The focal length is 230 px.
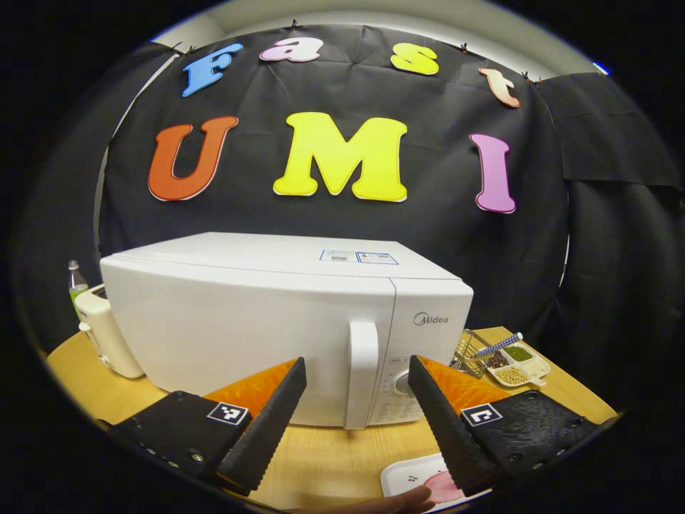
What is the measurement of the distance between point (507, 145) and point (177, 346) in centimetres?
89.6

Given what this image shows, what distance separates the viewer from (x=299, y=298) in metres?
0.158

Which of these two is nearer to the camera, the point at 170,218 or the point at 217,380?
the point at 217,380

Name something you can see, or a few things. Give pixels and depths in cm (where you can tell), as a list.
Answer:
- green bottle [75, 282]
- white toaster [108, 332]
- wooden table [330, 460]
- white microwave [251, 321]: 16.1 cm

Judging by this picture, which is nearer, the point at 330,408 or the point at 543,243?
the point at 330,408

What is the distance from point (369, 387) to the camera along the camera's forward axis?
0.518 ft

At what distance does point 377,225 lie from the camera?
21.46 inches

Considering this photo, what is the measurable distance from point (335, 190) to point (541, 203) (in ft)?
2.173

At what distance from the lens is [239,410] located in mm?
67

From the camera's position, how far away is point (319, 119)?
499mm

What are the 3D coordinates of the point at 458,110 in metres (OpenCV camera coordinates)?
(0.342, -0.519, 0.496)

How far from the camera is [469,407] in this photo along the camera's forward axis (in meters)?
0.067

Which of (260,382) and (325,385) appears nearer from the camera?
(260,382)

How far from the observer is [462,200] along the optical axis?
52.6 centimetres

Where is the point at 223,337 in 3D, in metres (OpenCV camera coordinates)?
(-0.102, 0.076, 0.164)

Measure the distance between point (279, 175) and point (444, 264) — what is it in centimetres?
48.9

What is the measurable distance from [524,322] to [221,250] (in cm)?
87.4

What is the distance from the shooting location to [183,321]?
0.160 m
